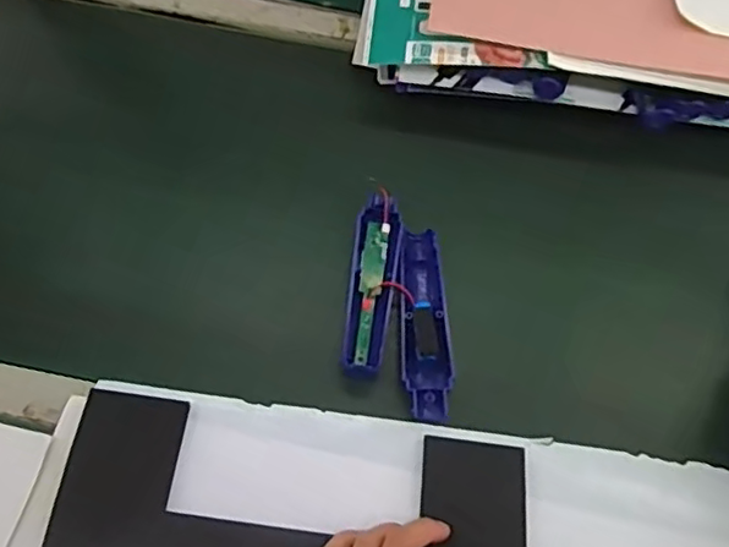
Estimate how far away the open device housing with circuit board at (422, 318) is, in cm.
58.2
